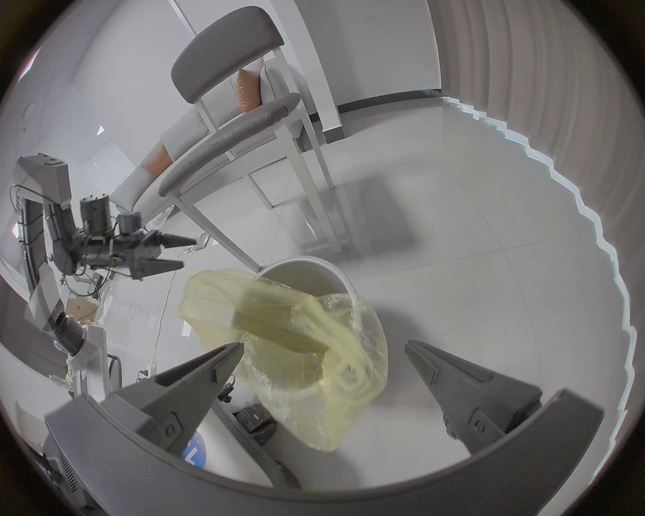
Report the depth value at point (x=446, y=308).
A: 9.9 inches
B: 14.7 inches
B
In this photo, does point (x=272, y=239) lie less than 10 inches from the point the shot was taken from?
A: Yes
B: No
B
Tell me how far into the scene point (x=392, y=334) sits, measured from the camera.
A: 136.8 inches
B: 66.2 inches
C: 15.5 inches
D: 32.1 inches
C
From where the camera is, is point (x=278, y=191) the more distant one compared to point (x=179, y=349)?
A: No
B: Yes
B
